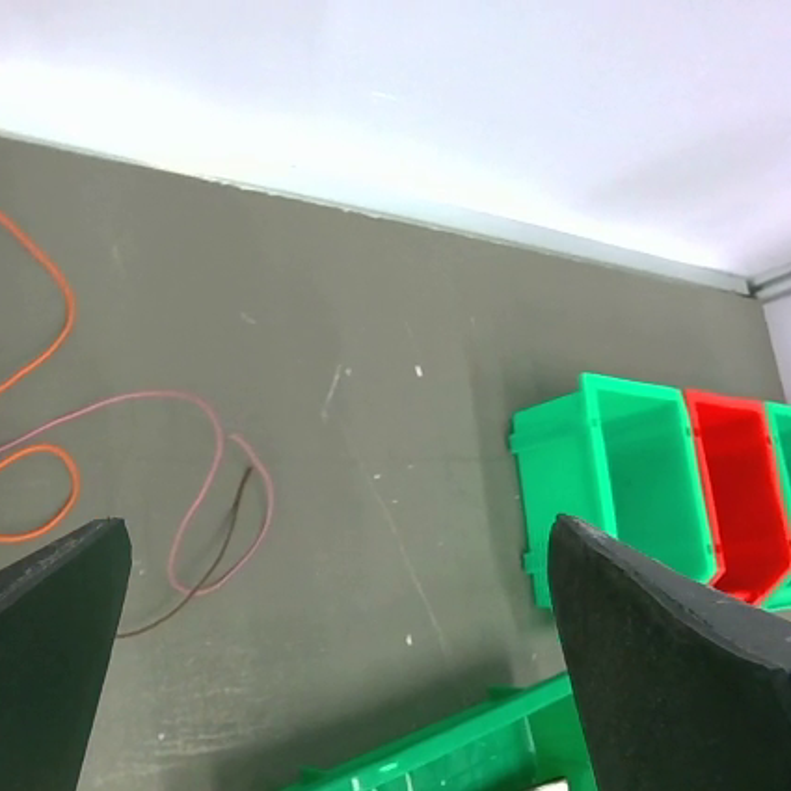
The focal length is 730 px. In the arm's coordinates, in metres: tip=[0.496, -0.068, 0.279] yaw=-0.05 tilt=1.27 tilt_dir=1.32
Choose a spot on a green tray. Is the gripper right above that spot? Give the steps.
Green tray: pixel (581, 442)
Going straight down, the gripper lands at: (58, 628)
Offset right in the picture ~ 0.317 m
Offset up in the picture ~ 0.134 m
Picture right, in the arm's axes = (cos(yaw), sin(yaw)) = (cos(-0.05), sin(-0.05)) = (0.999, -0.050)
Picture up, in the arm's axes = (-sin(yaw), cos(yaw)) = (0.050, 0.999)
Move = offset right * picture right + offset up * picture up = 0.317 * (0.999, -0.050) + 0.134 * (0.050, 0.999) = (0.323, 0.118) m
Target = tip + move = (0.496, -0.068) + (0.323, 0.118) = (0.819, 0.050) m
Length of the move = sqrt(0.323**2 + 0.118**2) = 0.344 m
Lined up (within 0.02 m)? 0.344 >= 0.02, so no
